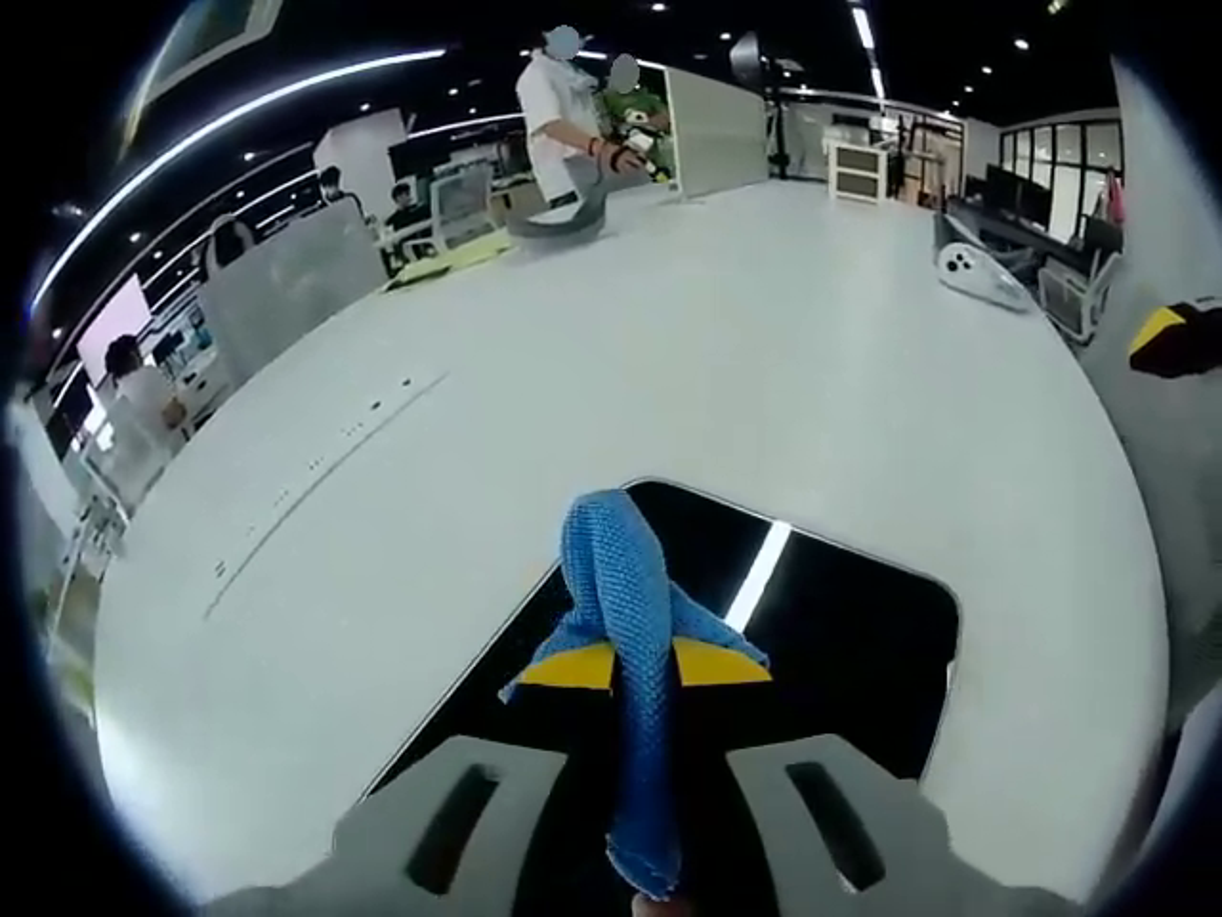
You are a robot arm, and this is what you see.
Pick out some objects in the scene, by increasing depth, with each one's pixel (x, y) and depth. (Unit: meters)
black tablet: [860, 648], 0.116 m
white cabinet: [856, 172], 0.835 m
office chair: [459, 203], 1.875 m
black computer monitor: [415, 155], 2.506 m
black computer monitor: [514, 155], 3.668 m

